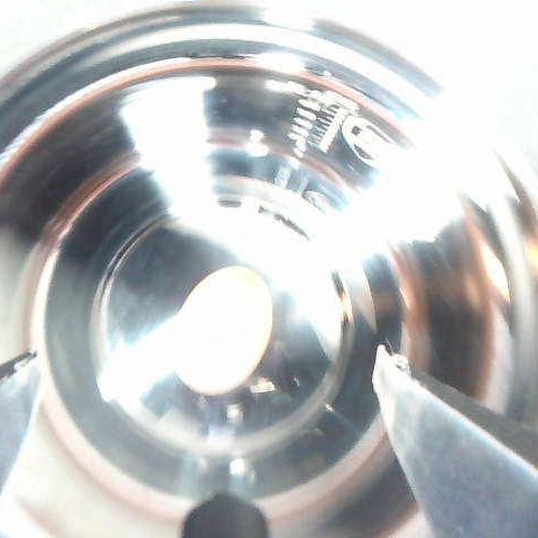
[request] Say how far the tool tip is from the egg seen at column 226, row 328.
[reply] approximately 14.7 centimeters
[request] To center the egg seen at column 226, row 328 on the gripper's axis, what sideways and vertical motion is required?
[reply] right: 0.5 centimeters, down: 6.1 centimeters
